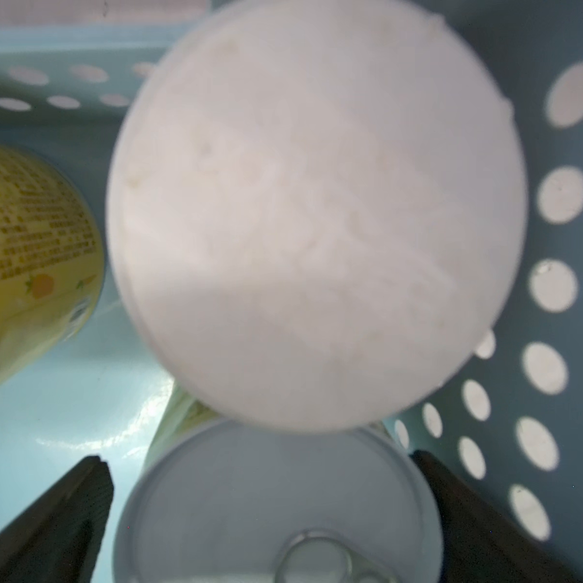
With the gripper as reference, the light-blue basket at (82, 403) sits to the left.
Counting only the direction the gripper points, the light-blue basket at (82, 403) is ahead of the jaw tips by 1.4 inches.
